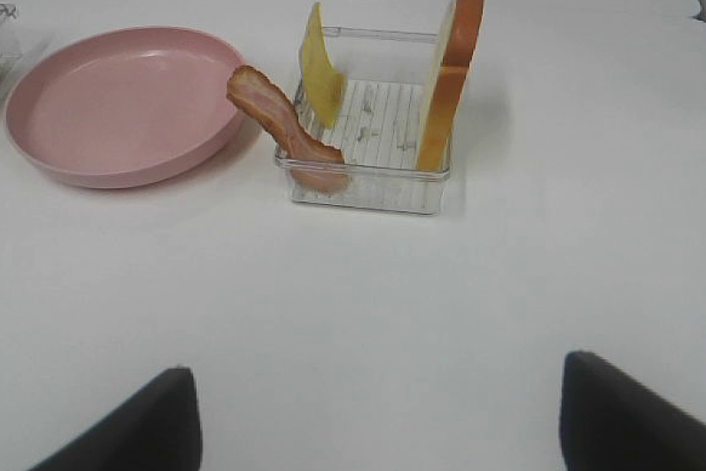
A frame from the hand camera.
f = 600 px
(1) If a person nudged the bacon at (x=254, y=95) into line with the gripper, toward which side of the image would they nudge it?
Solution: right
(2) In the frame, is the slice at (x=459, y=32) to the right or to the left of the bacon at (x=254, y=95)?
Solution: right
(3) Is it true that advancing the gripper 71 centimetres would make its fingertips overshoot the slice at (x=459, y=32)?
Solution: yep
